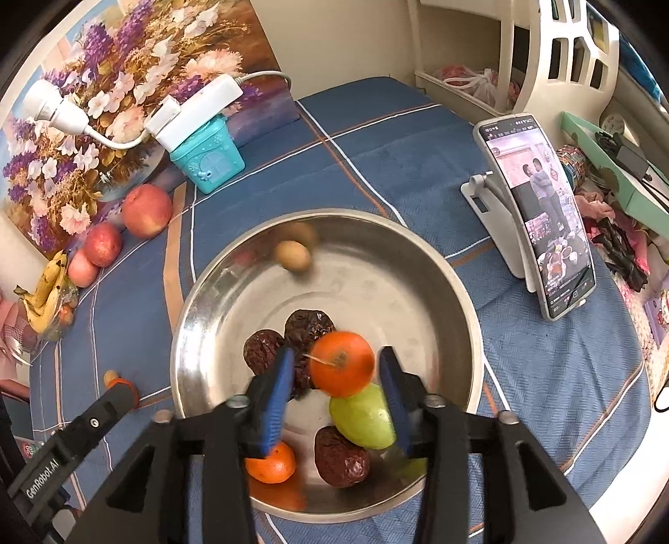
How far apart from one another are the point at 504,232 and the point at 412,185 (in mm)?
99

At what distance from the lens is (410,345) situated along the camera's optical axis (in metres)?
0.172

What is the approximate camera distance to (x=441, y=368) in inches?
6.14

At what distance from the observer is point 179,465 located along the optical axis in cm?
4.9

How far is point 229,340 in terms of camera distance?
20.5 cm

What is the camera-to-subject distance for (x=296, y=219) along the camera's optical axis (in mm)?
202

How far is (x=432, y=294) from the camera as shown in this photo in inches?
6.63

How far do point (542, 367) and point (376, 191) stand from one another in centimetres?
21.6

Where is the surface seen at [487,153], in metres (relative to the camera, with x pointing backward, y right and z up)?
(-0.139, 0.109, 0.095)

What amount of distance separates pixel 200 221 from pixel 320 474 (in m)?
0.285

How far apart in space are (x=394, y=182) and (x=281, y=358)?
20.5cm

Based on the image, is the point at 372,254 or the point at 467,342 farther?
the point at 372,254

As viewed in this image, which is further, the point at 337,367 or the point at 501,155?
the point at 501,155

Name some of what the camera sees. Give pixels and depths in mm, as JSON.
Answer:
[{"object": "green fruit", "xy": [361, 416], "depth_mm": 132}, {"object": "steel bowl", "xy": [418, 268], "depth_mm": 174}, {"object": "small brown fruit", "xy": [292, 255], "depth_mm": 197}, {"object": "stand", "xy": [503, 236], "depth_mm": 185}, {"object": "stemmed tangerine", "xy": [342, 363], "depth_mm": 104}]

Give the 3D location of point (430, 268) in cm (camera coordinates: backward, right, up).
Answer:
(-16.5, 6.6, 1.3)

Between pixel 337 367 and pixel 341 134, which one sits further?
pixel 341 134

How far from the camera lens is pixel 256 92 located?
27.4cm

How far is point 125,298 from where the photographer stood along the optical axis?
0.845 ft
